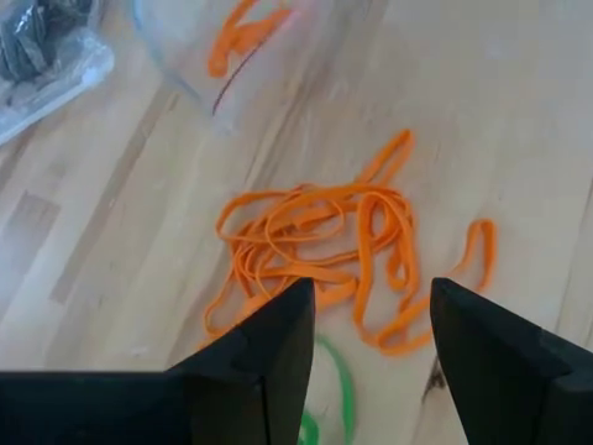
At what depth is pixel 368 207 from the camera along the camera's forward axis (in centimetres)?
20.6

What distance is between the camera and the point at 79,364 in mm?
243

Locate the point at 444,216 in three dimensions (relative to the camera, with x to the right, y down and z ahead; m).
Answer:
(0.074, -0.003, 0.195)

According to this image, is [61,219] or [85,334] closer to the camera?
[85,334]

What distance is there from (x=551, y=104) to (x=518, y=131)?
0.022 metres

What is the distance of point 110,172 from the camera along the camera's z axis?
0.285m

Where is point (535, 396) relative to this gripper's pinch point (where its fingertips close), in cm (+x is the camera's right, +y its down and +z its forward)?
(1.8, 0.6, -5.2)

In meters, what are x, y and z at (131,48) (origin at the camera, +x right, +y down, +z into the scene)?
(-0.127, -0.135, 0.320)

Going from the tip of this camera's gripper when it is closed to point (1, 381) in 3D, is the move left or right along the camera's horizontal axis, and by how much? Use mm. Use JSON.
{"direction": "left", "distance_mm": 44}

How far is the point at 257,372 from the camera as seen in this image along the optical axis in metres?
0.065

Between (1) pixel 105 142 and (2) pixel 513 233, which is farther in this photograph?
(1) pixel 105 142

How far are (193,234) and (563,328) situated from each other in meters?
0.198

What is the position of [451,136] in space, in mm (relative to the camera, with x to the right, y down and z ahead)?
(82, -46, 207)

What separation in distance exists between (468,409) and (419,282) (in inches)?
4.43

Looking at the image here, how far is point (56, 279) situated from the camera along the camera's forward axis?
0.270 meters

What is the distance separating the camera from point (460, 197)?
7.68 inches

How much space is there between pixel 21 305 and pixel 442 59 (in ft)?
1.006

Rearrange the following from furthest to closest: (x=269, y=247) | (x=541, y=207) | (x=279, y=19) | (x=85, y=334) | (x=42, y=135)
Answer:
(x=42, y=135) > (x=279, y=19) > (x=85, y=334) > (x=269, y=247) > (x=541, y=207)

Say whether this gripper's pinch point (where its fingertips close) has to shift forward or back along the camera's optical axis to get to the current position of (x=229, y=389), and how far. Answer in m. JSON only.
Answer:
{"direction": "back", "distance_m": 0.053}

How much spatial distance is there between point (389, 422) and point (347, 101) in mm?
172

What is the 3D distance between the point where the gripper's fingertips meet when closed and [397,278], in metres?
0.090

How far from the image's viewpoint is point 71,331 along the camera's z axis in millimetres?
253

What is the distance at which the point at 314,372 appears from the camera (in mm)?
193

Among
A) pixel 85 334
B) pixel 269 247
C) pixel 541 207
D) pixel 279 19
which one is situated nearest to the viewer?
pixel 541 207

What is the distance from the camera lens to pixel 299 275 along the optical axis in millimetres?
205

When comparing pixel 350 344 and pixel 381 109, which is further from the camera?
pixel 381 109

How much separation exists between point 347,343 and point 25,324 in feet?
0.697
